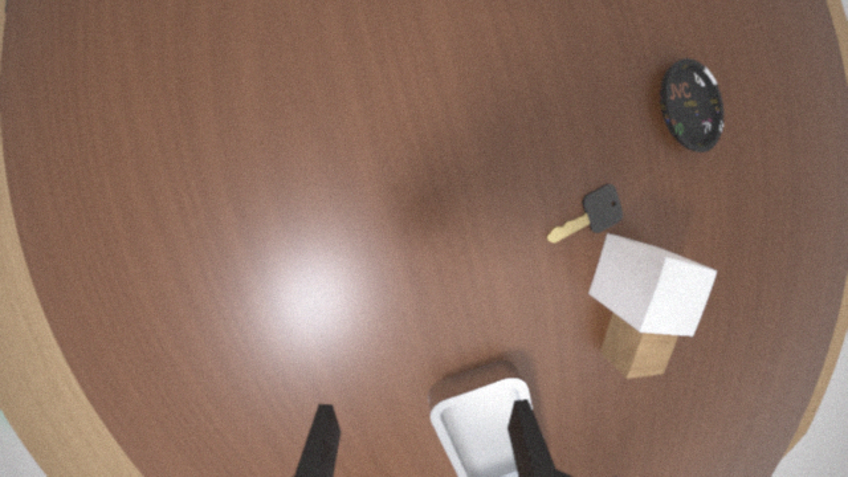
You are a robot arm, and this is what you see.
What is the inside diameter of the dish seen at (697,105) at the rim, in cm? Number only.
6.4
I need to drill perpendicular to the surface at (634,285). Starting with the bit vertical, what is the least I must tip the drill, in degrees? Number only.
90
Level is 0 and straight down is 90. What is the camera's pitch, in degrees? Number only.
77
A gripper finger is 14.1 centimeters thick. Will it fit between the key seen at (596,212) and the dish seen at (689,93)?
nope
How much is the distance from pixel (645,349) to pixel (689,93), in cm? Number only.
19.5
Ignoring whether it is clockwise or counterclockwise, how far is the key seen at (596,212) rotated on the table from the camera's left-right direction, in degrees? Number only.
26
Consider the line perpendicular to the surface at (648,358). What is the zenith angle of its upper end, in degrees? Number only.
0
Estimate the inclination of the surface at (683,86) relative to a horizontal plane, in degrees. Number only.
0
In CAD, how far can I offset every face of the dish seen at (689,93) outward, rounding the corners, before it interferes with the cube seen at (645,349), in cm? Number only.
12.7
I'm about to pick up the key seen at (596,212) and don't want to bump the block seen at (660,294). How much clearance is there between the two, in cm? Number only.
0.4
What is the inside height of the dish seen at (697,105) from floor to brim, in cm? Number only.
0.9
